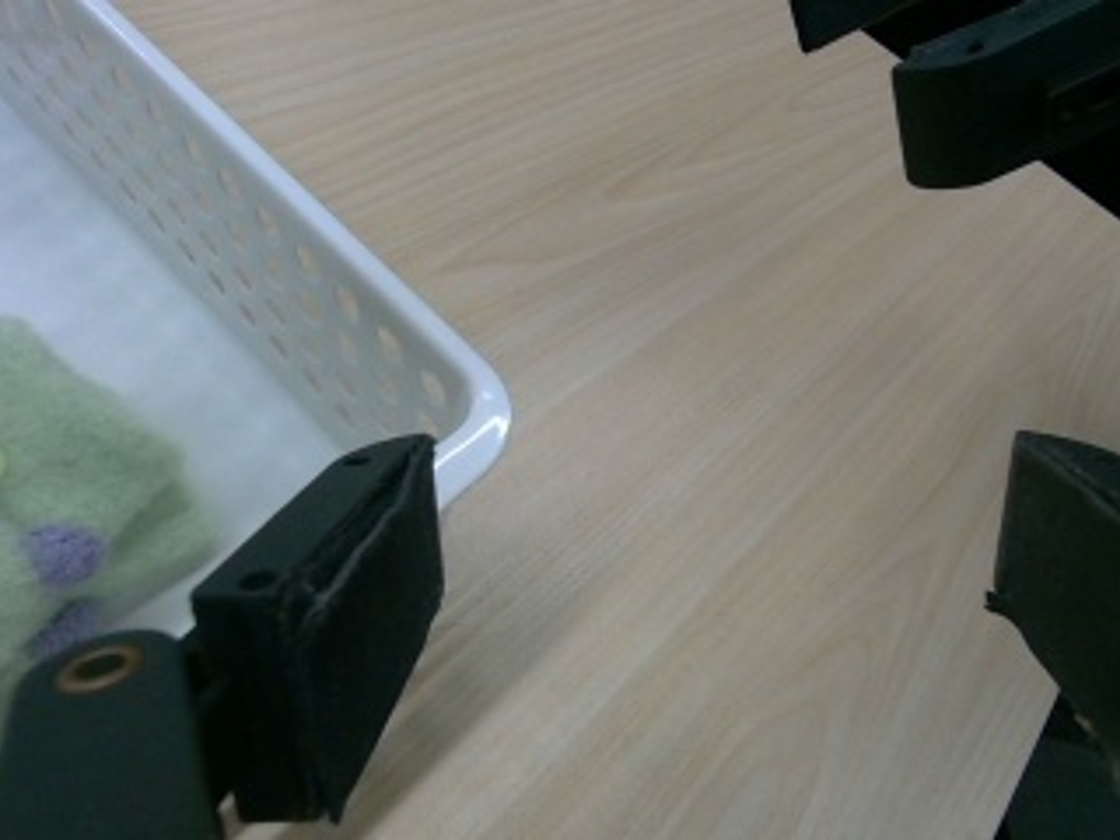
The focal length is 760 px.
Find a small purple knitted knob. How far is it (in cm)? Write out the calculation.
Position in the image: (64, 551)
Opposite edges: (66, 526), (66, 586)
Size in pixels = 586 - 526 = 60 px
Physical size ~ 1.3 cm
Distance = focal length * physical size / size in pixels = 760 * 1.3 / 60 = 16.5 cm
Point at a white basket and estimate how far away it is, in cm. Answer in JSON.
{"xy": [117, 225], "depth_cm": 25.0}
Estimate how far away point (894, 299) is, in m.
0.349
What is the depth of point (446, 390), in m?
0.166
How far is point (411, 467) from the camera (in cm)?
8.2
